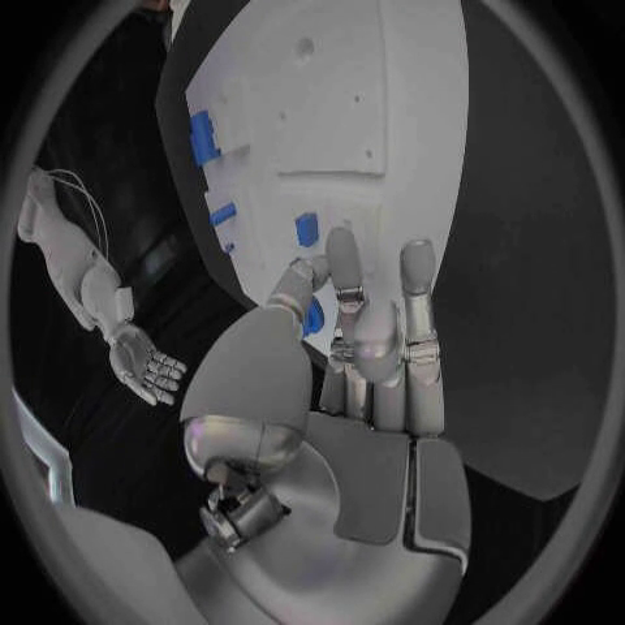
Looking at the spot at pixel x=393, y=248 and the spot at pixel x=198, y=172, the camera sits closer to the spot at pixel x=393, y=248.
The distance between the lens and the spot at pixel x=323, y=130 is 10.4 cm.
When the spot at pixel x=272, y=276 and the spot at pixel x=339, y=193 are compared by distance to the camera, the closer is the spot at pixel x=339, y=193.
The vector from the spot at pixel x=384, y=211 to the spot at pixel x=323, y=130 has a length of 6.7 cm.
